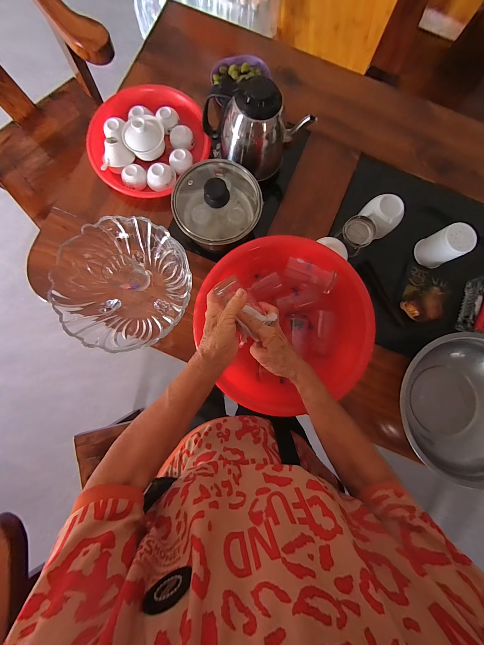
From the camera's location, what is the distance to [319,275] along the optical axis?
1.448 feet

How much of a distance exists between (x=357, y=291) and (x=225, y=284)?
231 mm

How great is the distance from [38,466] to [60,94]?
1.589m

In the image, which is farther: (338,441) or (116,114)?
(116,114)

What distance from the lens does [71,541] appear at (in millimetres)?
213

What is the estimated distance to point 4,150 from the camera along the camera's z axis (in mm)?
908

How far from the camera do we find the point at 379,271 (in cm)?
52.8

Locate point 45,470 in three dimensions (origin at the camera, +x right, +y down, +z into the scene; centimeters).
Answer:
(-91.8, 69.1, 114.3)

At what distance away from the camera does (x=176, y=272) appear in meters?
0.463

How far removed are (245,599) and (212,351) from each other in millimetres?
225

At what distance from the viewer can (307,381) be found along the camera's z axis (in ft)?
1.163

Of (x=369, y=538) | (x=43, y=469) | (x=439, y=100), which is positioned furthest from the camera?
(x=43, y=469)

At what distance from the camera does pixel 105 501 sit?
0.244 meters

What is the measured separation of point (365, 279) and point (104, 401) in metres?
1.281

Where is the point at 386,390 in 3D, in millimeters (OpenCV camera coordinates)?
(293, 139, 497)

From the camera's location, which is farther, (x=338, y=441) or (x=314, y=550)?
(x=338, y=441)

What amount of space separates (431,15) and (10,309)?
222.9 centimetres

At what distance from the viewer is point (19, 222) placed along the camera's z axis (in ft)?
4.186

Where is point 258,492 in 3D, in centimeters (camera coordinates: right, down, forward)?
(2.0, 19.8, 28.5)

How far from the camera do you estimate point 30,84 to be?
1.290m

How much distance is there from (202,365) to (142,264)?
0.284 m

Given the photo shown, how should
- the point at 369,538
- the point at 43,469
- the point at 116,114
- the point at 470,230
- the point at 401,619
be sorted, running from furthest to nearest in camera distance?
the point at 43,469 > the point at 116,114 > the point at 470,230 > the point at 369,538 > the point at 401,619

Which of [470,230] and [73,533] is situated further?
[470,230]
